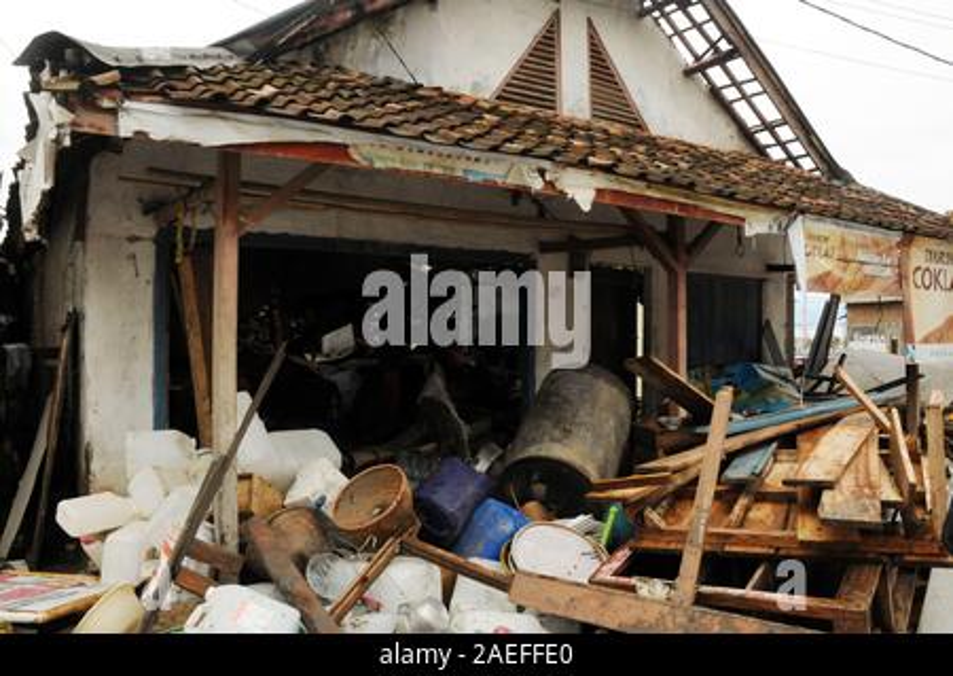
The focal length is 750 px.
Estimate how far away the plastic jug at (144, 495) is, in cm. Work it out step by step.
Opposite edges: (136, 472), (157, 508)
Real size ≈ 31.4 cm
Apparent size = √((157 - 136)² + (508 - 472)²) = 42 px
Distance = focal length × real size / apparent size = 750 × 31.4 / 42 = 560.7 cm
